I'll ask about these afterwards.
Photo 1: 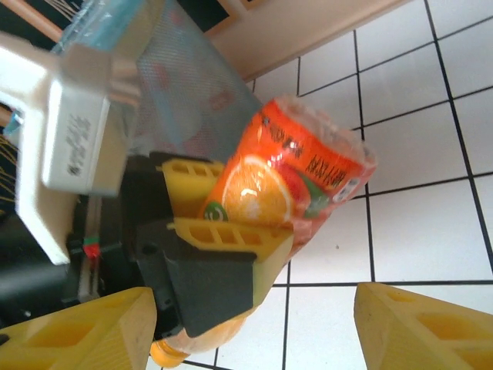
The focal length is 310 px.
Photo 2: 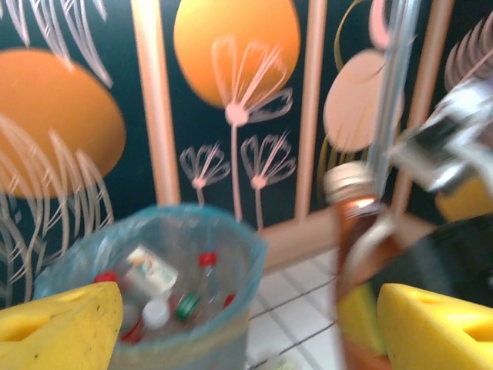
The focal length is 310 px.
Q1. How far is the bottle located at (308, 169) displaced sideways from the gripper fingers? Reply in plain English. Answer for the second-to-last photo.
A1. Laterally, the bottle located at (308, 169) lies away from the gripper tips by 24mm right.

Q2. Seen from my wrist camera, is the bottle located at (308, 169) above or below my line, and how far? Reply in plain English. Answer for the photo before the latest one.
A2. In the wrist camera image, the vertical offset of the bottle located at (308, 169) from the gripper's pointing line is 22mm up.

